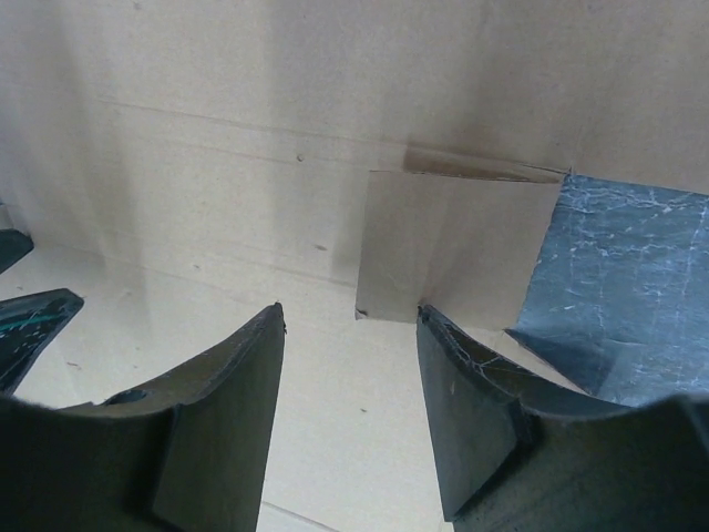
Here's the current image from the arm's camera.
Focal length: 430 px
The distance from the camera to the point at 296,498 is 26.5 cm.
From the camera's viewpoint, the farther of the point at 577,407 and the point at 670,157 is the point at 670,157.
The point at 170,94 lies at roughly 15.7 cm from the camera.
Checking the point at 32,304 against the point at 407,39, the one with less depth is the point at 407,39.
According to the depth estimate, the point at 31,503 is 3.7 cm from the camera.
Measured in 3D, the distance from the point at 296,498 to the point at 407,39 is 25.6 cm.
